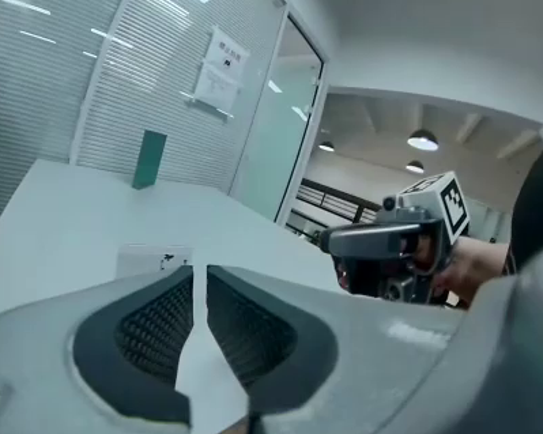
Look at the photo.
**the camera and the spot at <387, 148> more than 7 m apart? Yes or no?**
no

**the camera and the spot at <187, 26> more than 2 m apart? Yes or no?**
no

**the camera and the spot at <285, 240> more than 2 m apart? Yes or no?**
no

**the camera and the spot at <306, 244> more than 2 m apart? Yes or no?**
no

**the camera and the spot at <319, 65> more than 3.4 m apart? Yes or no?**
no

